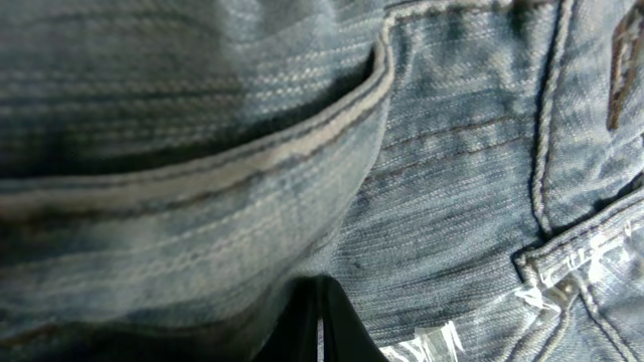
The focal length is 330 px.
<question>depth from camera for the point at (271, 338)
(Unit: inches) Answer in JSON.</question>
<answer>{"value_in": 2.5}</answer>
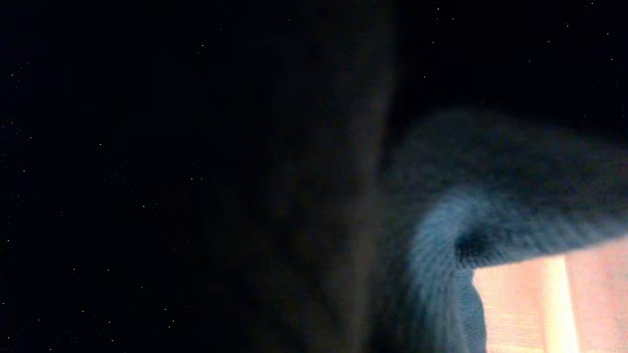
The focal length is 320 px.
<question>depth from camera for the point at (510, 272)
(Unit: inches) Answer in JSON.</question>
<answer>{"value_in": 10.0}</answer>
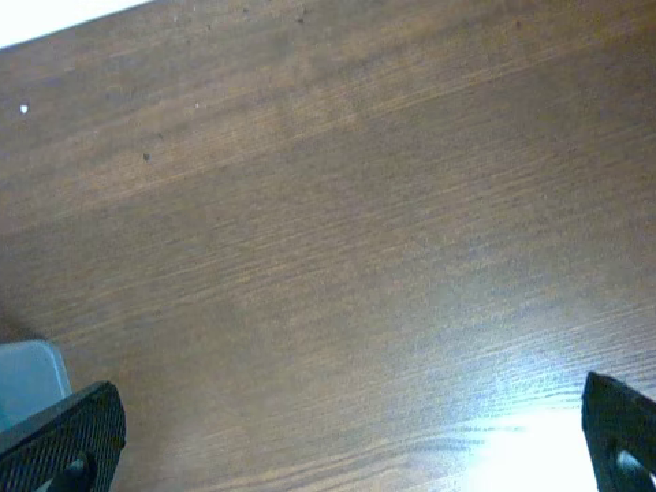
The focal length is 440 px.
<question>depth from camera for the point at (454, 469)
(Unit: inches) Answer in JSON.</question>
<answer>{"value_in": 13.8}</answer>
